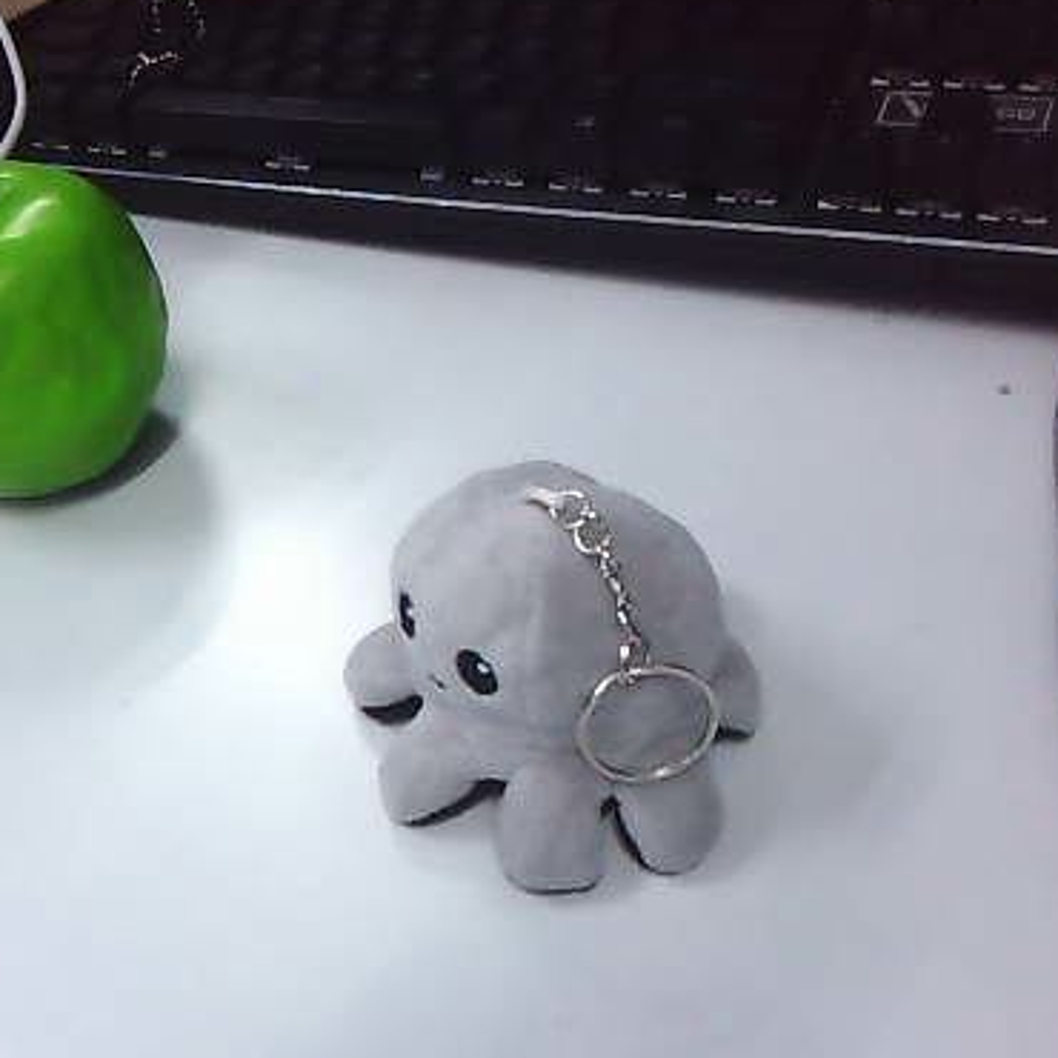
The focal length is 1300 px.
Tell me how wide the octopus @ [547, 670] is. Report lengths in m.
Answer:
0.064 m
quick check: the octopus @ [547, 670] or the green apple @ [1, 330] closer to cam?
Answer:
the octopus
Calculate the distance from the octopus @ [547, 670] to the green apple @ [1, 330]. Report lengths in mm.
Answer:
156 mm
